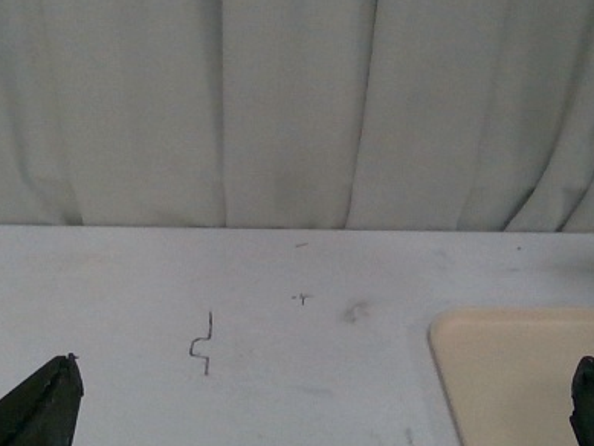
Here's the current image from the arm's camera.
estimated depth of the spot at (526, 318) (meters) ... 0.501
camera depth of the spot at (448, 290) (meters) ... 0.534
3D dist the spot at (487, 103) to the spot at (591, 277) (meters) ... 0.186
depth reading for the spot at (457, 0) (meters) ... 0.464
